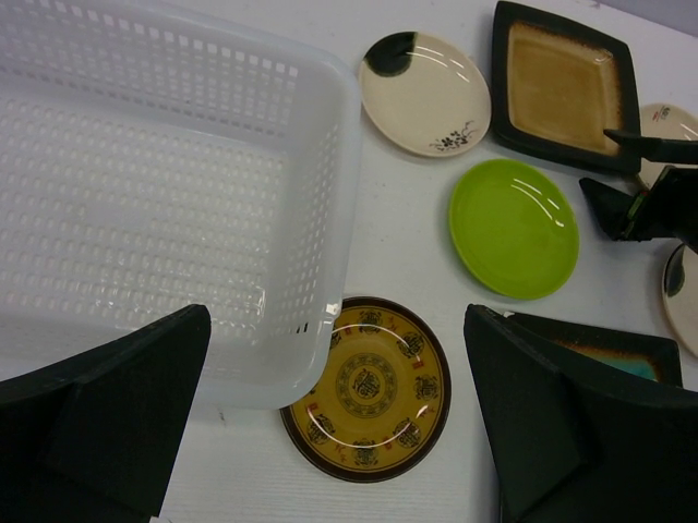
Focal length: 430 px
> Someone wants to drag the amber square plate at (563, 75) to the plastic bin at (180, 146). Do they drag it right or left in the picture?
left
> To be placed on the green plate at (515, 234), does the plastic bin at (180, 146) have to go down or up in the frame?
down
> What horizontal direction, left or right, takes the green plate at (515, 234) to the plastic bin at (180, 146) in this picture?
left
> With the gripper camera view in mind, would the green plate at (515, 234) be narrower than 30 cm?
yes
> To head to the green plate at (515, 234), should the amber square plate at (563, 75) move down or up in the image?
down
